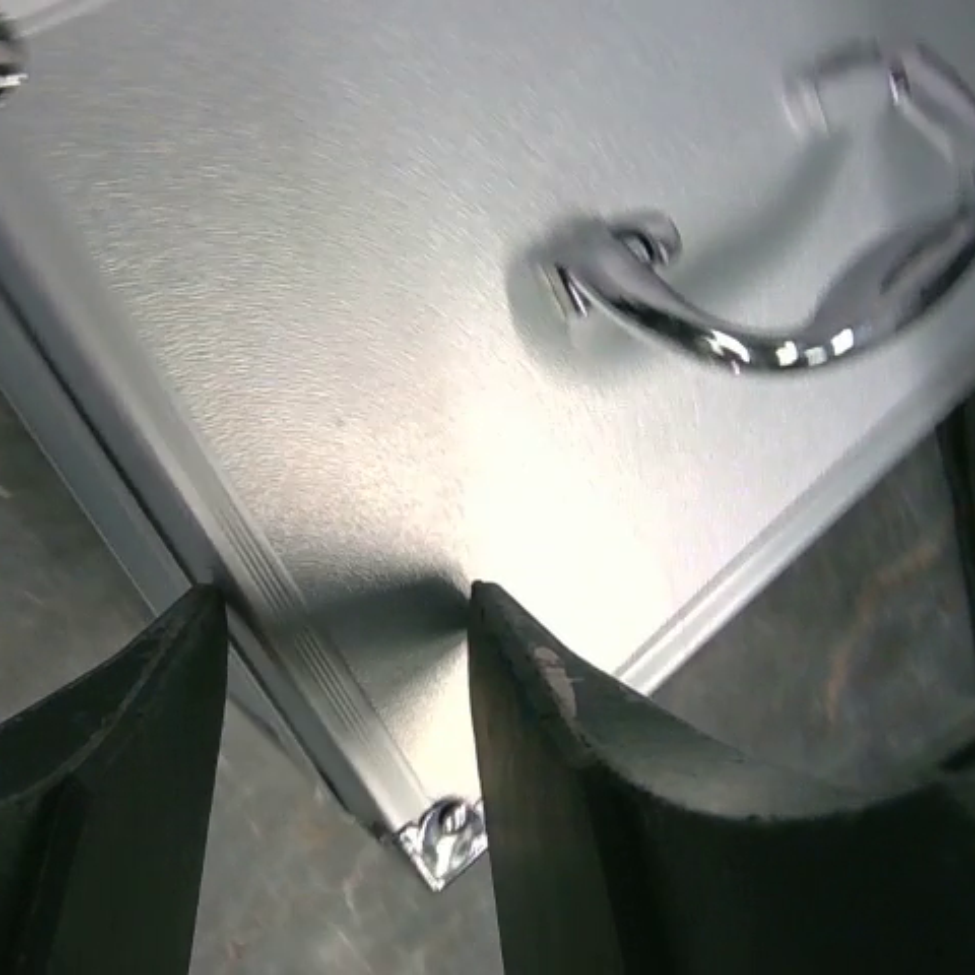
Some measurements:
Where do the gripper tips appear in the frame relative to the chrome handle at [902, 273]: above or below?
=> below
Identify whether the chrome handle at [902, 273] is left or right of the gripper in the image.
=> right
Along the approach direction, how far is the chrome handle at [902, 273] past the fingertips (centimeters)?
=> 5.5cm
